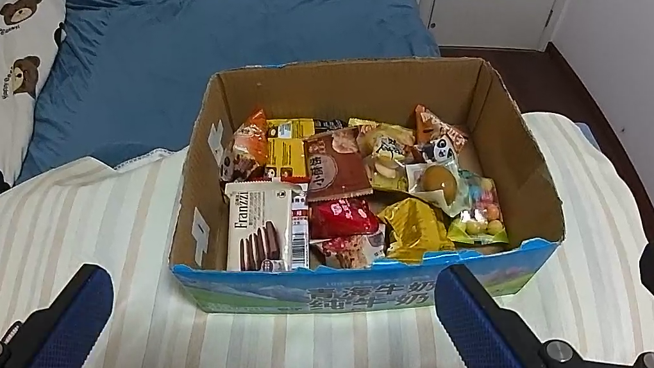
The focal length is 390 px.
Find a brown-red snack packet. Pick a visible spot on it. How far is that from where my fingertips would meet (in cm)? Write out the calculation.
Where the fingertips would meet: pixel (268, 249), depth ~ 13.1 cm
Brown-red snack packet: pixel (338, 175), depth ~ 39.8 cm
Ahead = object depth - fingertip depth = 39.8 - 13.1 = 26.7 cm
Right of the fingertips ~ 7.1 cm
Down from the fingertips ~ -0.5 cm
Total distance = sqrt(ahead**2 + right**2 + down**2) = sqrt(26.7**2 + 7.1**2 + (-0.5)**2) = 27.6 cm
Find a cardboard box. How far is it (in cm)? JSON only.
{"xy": [463, 90], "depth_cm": 44.6}
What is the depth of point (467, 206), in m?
0.365
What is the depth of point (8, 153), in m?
0.885
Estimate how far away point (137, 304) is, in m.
0.360
